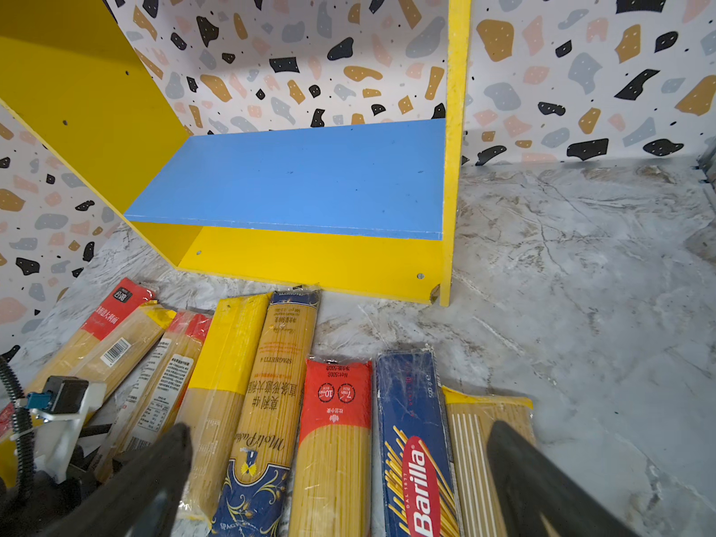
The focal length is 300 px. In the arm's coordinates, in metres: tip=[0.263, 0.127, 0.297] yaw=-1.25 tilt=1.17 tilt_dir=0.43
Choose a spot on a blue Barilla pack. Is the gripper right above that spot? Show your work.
Blue Barilla pack: at (419, 496)
Spot straight below the gripper: (403, 498)
Offset right in the image ~ 0.015 m
Offset up in the image ~ 0.000 m
Image right, in the arm's axes = (cos(yaw), sin(yaw)) = (cos(-1.25), sin(-1.25)) = (0.315, -0.949)
Image up, in the arm's axes = (-sin(yaw), cos(yaw)) = (0.949, 0.315)
Move = offset right * image right + offset up * image up = 0.015 * (0.315, -0.949) + 0.000 * (0.949, 0.315) = (0.005, -0.014) m
Target = tip + move = (0.263, 0.127) + (0.005, -0.014) = (0.268, 0.113) m
Distance to move = sqrt(0.005**2 + (-0.014)**2) = 0.015 m
Lined up (within 0.02 m)? 0.015 < 0.02, so yes
